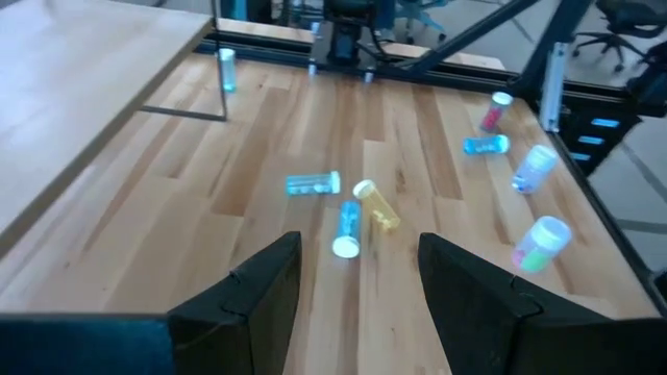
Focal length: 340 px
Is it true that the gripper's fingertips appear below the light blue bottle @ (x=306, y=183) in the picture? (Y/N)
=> Y.
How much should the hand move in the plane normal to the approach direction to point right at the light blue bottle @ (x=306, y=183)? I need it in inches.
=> left by 1.8 / down by 3.0
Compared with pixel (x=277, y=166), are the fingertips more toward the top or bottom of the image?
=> Bottom.
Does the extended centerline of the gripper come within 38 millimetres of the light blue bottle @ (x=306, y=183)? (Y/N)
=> N.
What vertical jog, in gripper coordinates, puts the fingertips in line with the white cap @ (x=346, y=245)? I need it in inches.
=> down by 4.5
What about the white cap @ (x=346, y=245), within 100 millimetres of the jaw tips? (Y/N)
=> N.
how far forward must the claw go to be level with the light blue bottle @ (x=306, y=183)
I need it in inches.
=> 11.3
